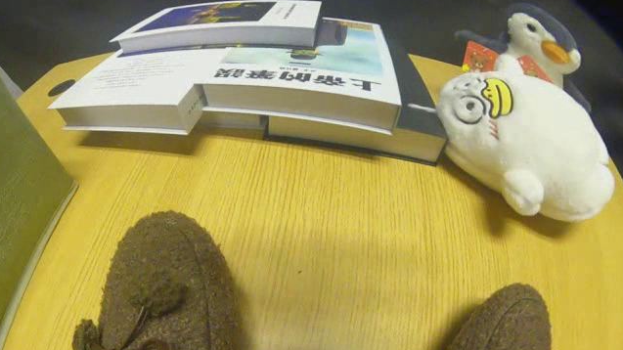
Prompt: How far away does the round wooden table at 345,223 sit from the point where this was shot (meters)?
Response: 0.239 meters

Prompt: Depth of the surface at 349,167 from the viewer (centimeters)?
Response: 28.4 centimeters

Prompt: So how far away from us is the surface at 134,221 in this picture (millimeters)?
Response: 225 millimeters

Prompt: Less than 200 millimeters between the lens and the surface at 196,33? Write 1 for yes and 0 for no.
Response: 0

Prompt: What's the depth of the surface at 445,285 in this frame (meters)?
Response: 0.207 meters

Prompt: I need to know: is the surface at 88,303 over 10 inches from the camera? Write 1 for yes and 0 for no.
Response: 0

